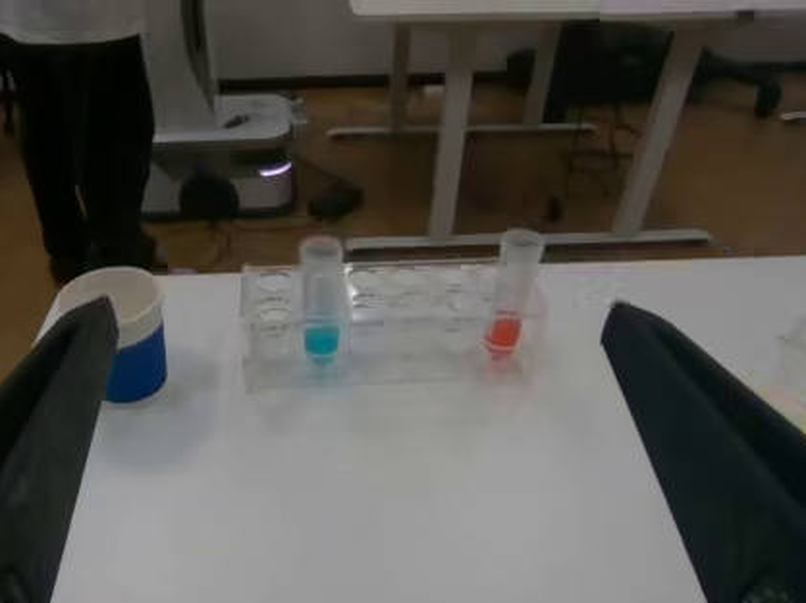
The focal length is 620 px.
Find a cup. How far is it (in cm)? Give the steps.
Location: (126, 286)
Opposite edges: (95, 269), (156, 392)
Size in the image = √((156 − 95)² + (392 − 269)²) = 137 px
True size ≈ 10.7 cm
Depth = focal length × true size / size in the image = 620 × 10.7 / 137 = 48.4 cm
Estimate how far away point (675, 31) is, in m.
1.615
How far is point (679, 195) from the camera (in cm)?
226.8
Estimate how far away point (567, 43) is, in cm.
284.9
